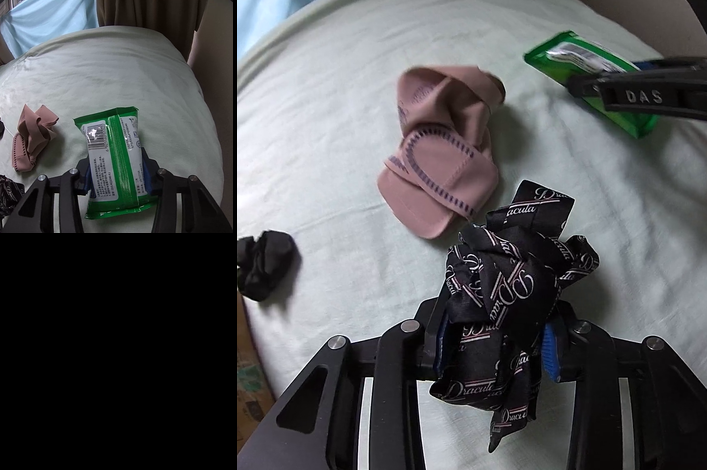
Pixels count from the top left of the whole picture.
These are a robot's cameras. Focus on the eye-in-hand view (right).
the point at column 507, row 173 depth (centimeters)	13.6
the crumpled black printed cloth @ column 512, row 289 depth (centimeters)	7.6
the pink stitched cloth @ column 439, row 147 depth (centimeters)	11.6
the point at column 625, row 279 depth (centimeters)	11.1
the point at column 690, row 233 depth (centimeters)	11.1
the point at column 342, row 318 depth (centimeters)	12.6
